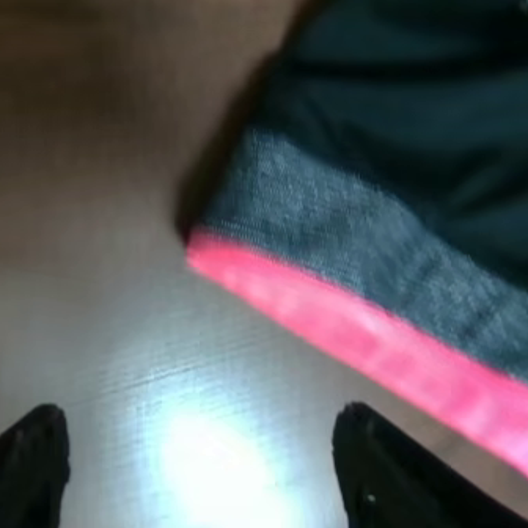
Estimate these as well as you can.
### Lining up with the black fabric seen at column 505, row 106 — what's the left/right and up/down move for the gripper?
right 11.6 cm / up 3.6 cm

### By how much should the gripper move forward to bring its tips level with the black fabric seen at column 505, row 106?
approx. 12.8 cm

